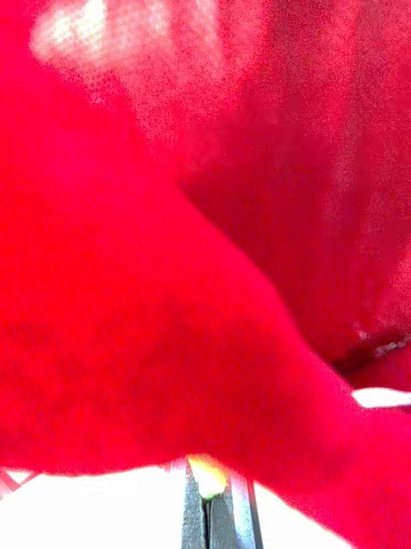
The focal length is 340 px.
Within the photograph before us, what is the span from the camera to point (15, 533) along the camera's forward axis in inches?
26.74
